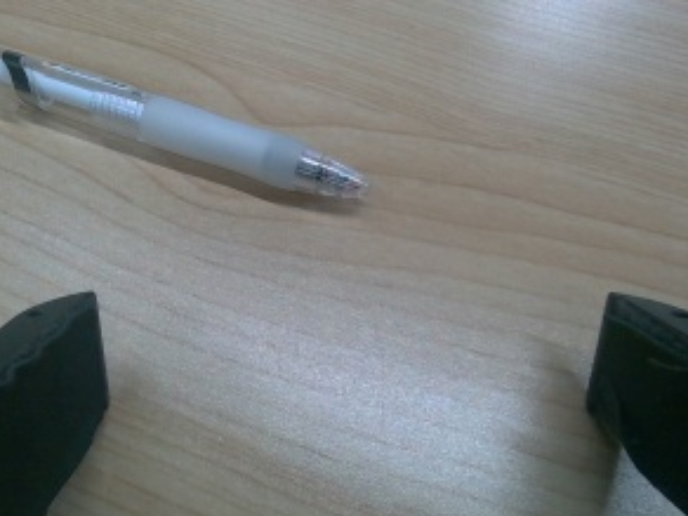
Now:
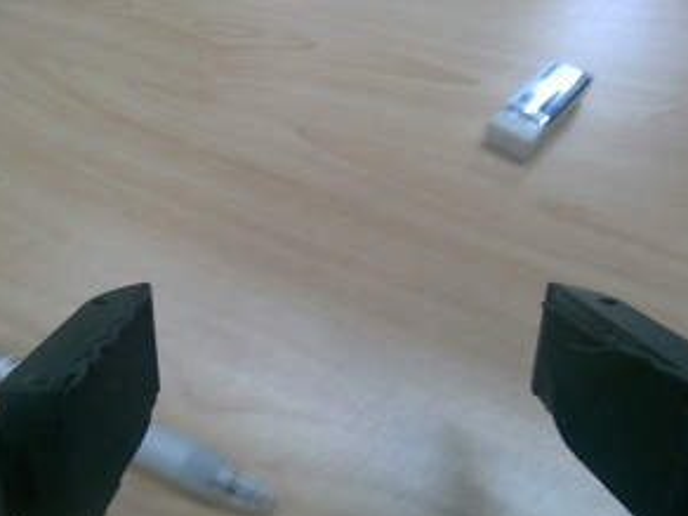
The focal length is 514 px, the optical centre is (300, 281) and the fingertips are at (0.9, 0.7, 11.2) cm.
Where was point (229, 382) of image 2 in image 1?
[299, 100]
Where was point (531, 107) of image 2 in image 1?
out of view
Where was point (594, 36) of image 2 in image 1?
out of view
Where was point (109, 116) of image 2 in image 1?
out of view
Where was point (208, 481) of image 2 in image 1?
[295, 172]
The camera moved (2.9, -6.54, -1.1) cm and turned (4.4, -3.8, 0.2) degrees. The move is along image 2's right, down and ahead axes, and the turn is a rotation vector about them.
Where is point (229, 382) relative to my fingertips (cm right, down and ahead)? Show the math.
Match in image 1: (299, 100)
Lens distortion: small
Corrected for the turn = (299, 100) rotated by (-4.4, 3.8, -0.2) degrees = (332, 143)
Disparity in y = 143 − 382 = -239 px
Pixels from centre = 143 − 281 = -138 px
Depth = (focal length × move down − pixels from centre × move ahead) / disparity = (514 × (-6.54) − (-138) × (-1.1)) / (-239) = (-3361.56 − 151.8) / (-239) = -3513.36 / (-239) = 14.7 cm
Right of the camera = (x − centre x) × depth / focal length = (229 − 300) × 14.7 / 514 = -2.0 cm
Down from the camera = (y − centre y) × depth / focal length = (382 − 281) × 14.7 / 514 = 2.9 cm
Offset = (right, down, depth) − fingertips = (-2.0, 2.9, 14.7) − (0.9, 0.7, 11.2) = (-2.9, 2.2, 3.5) cm
Between the fingers? no
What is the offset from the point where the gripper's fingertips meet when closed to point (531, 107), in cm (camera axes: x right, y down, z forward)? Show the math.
Match in image 1: out of view, so can't triangulate
Depth ≈ 18.0 cm
Right of the camera = (x − centre x) × depth / focal length = (531 − 300) × 18.0 / 514 = 8.1 cm
Down from the camera = (y − centre y) × depth / focal length = (107 − 281) × 18.0 / 514 = -6.1 cm
Offset = (right, down, depth) − fingertips = (8.1, -6.1, 18.0) − (0.9, 0.7, 11.2) = (7.2, -6.8, 6.8) cm
Between the fingers? no
